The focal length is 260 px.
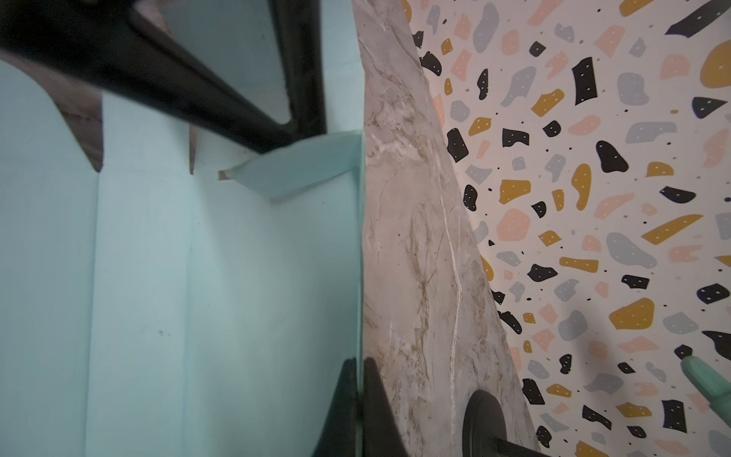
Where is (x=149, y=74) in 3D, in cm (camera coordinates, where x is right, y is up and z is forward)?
(-4.6, 3.1, 5.6)

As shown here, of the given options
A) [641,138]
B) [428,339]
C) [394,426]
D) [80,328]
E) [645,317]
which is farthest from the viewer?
[645,317]

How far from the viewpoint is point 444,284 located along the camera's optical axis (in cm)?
37.6

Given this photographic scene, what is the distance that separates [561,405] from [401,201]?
0.523 m

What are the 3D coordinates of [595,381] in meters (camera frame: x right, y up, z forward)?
(0.421, -0.261, 0.459)

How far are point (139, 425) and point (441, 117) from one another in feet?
1.784

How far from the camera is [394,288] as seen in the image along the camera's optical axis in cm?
29.7

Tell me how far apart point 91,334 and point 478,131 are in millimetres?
530

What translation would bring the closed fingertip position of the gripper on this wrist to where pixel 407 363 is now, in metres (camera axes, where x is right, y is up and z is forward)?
(0.055, -0.095, 0.194)

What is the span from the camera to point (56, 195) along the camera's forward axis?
120 mm

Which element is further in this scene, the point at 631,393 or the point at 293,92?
the point at 631,393

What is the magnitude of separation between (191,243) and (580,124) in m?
0.507

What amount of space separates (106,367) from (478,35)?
568 mm

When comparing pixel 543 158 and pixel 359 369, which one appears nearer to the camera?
pixel 359 369

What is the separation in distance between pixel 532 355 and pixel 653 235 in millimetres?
284

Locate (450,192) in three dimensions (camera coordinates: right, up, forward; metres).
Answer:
(0.159, 0.053, 0.446)

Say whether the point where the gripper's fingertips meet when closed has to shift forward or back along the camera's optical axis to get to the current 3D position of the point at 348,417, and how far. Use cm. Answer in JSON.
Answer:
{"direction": "back", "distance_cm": 2.8}

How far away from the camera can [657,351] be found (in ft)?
1.298

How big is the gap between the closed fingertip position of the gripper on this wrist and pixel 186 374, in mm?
98

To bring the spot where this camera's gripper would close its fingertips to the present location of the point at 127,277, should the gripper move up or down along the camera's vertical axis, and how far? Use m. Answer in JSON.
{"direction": "up", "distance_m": 0.026}

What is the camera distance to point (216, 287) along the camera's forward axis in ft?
0.466

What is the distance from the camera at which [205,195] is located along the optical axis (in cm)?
15.1

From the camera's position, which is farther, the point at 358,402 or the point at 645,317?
the point at 645,317

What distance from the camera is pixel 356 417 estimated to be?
7.0 centimetres

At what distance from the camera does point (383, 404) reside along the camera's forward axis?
0.071 metres

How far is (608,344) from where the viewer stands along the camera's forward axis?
0.432m

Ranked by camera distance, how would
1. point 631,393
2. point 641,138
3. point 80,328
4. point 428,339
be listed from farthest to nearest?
point 631,393
point 641,138
point 428,339
point 80,328
